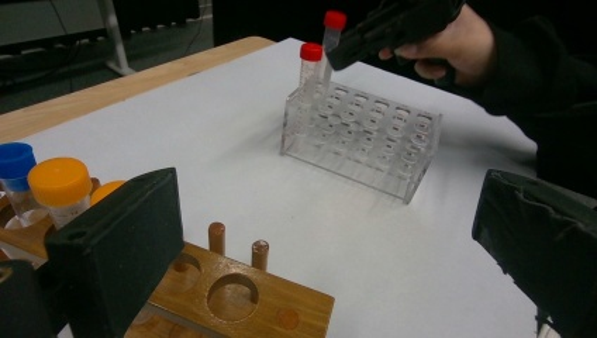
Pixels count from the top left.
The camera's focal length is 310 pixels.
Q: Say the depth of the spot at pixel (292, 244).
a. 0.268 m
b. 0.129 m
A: a
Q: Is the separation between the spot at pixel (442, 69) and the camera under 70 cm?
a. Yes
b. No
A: a
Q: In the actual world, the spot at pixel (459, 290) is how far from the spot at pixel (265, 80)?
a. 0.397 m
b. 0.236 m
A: a
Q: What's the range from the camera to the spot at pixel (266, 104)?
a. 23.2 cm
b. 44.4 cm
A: b
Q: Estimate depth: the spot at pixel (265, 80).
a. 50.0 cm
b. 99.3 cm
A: a
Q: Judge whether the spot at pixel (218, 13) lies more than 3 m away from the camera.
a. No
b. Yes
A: a
